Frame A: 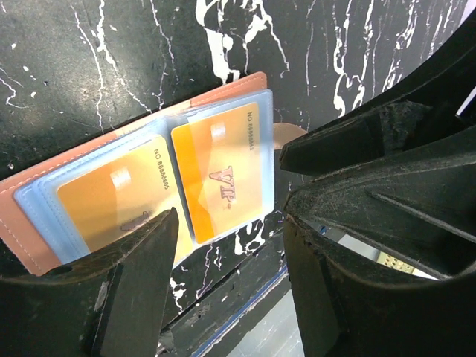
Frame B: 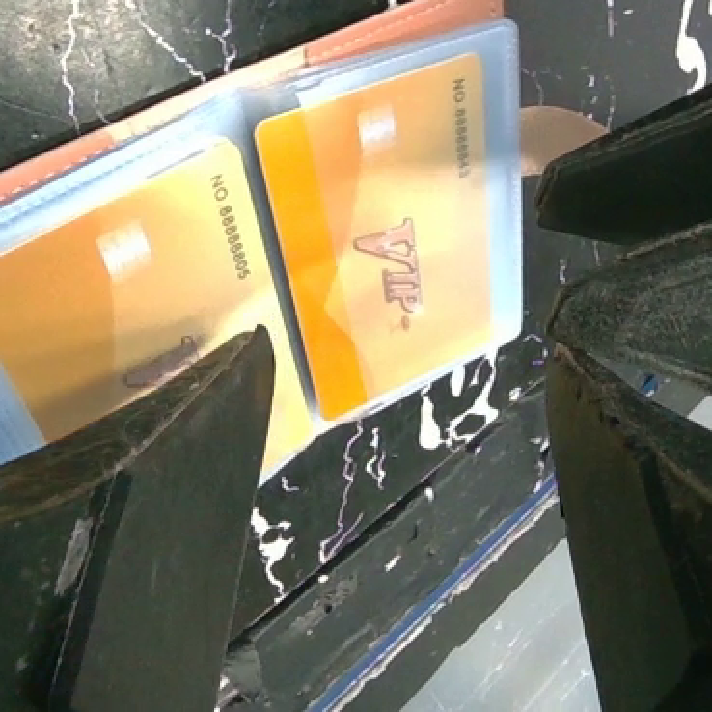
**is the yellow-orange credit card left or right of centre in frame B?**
Left.

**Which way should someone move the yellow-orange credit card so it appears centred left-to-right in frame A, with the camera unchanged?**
Right.

